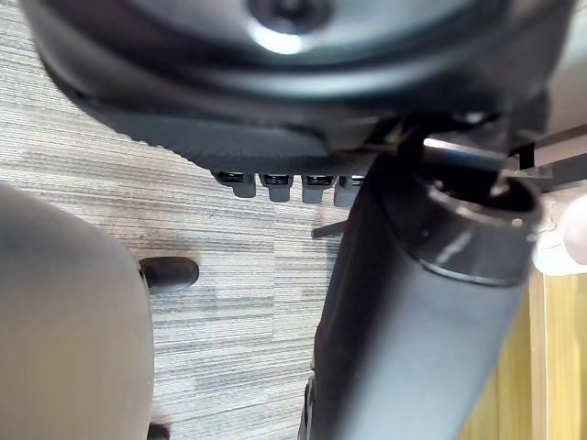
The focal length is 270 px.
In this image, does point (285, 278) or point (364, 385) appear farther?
point (285, 278)

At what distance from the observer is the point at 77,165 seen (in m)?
0.467

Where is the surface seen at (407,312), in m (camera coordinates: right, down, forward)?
(0.016, 0.012, 0.043)

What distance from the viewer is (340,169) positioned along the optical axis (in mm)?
65

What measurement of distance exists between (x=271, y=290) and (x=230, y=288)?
0.296ft

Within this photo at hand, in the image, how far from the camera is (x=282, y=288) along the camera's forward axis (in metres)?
0.629

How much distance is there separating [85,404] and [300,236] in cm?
53.3

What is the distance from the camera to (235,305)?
579 millimetres

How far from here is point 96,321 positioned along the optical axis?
15.3 cm

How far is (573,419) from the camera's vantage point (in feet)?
0.940

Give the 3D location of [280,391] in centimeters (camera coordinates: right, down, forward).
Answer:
(-5.5, 35.7, 61.4)

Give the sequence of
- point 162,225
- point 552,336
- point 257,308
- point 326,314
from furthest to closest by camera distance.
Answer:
point 257,308
point 162,225
point 552,336
point 326,314

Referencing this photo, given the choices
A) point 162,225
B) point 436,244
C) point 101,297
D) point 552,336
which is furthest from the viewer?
point 162,225

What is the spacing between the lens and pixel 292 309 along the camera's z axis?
636 millimetres

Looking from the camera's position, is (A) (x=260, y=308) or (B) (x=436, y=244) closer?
(B) (x=436, y=244)

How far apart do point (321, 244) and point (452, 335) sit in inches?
25.04

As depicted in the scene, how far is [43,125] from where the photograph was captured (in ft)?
1.468

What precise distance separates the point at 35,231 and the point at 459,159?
189mm

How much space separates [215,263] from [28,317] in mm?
454

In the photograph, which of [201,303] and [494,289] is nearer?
[494,289]

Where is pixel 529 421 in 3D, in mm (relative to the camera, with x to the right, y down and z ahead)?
(234, 196, 278)

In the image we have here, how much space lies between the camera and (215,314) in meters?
0.560

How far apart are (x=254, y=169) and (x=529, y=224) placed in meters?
0.061
